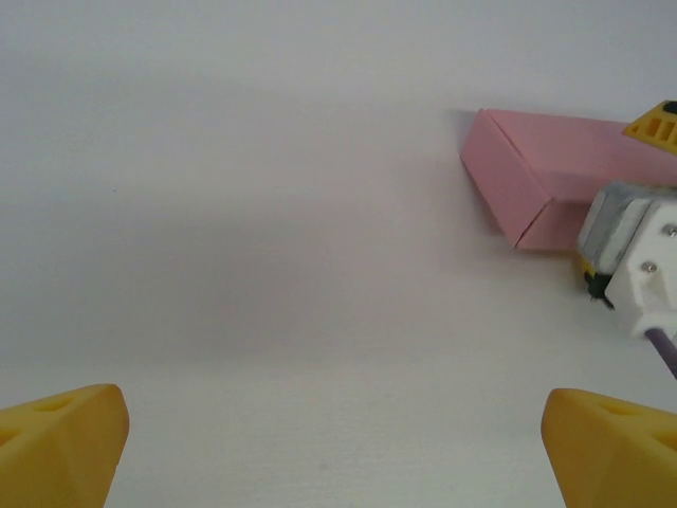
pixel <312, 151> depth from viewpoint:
29.5 cm.
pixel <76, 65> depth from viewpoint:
27.3 cm.
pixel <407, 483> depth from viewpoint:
23.4 cm.
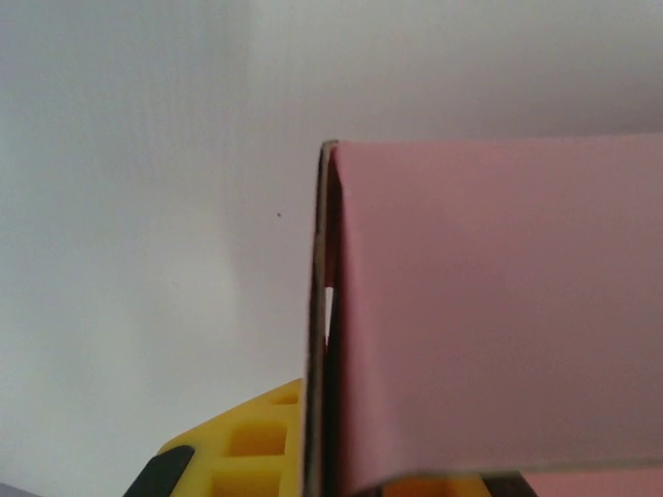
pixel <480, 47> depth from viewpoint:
9.7 cm.
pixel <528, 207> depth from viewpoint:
7.3 cm.
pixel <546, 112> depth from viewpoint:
10.2 cm.
